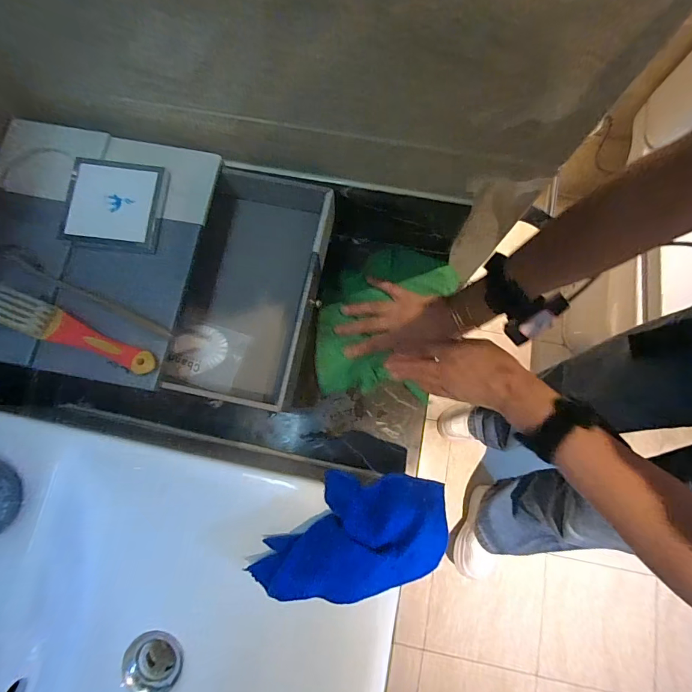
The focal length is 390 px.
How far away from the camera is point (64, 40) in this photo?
0.327 metres

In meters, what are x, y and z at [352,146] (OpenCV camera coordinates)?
(0.006, -0.194, 0.375)

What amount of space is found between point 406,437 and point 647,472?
0.239 m

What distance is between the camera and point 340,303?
19.51 inches

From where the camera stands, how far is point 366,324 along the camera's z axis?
0.482 m

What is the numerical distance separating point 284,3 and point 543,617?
1.388 meters

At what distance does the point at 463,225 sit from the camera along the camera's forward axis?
457 millimetres

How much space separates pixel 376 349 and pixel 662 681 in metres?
1.299

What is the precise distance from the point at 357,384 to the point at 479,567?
34.69 inches

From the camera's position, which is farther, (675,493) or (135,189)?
(135,189)

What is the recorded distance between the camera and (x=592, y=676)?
3.379 ft

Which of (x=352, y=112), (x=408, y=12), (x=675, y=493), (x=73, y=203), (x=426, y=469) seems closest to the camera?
(x=408, y=12)

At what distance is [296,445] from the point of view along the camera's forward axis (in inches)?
18.67

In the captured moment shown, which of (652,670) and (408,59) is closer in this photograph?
(408,59)

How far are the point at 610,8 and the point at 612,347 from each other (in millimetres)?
473

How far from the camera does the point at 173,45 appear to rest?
1.005 ft

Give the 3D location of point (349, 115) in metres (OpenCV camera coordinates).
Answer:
(0.003, -0.202, 0.339)

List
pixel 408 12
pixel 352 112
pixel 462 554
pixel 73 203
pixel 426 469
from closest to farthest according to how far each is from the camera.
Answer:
pixel 408 12, pixel 352 112, pixel 73 203, pixel 462 554, pixel 426 469

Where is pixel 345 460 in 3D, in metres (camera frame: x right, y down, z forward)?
(0.000, 0.140, 0.472)

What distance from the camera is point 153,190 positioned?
387 millimetres

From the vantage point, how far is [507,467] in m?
1.104

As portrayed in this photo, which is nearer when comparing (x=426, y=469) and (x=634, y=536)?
(x=634, y=536)

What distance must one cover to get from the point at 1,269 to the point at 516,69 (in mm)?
476
